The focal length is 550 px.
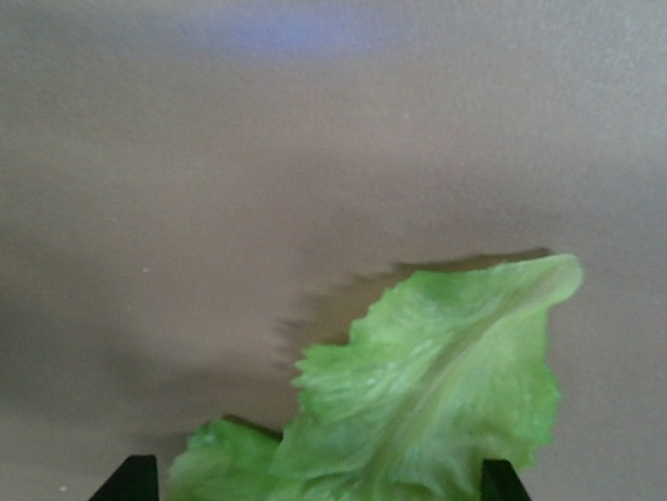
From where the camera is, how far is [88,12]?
0.118 m

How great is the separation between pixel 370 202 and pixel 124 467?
91mm

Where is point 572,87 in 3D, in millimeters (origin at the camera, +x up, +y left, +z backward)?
(36, -53, -120)

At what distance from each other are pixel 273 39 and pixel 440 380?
89mm

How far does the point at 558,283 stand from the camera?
13.2 centimetres

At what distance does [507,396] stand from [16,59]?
0.452 ft

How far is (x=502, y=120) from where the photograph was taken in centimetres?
12.3

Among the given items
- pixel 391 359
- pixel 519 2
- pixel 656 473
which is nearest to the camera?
pixel 519 2

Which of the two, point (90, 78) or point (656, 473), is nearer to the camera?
point (90, 78)

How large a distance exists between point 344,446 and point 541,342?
0.058 metres

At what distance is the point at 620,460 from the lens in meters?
0.156

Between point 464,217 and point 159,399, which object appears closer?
point 464,217

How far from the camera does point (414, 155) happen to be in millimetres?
127

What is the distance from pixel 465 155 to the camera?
4.96 inches

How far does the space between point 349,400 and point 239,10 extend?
0.309ft

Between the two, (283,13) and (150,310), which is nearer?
(283,13)

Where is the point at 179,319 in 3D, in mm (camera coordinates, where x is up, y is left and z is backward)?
(-18, 40, -144)

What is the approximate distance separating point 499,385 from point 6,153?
5.12 inches

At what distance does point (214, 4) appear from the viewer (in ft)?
0.382

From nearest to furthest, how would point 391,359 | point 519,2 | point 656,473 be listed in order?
point 519,2, point 391,359, point 656,473

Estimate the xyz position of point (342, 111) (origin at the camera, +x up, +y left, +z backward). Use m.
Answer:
(0.031, -0.002, -0.124)

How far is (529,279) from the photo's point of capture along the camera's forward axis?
0.131 metres

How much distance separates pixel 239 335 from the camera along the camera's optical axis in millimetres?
145
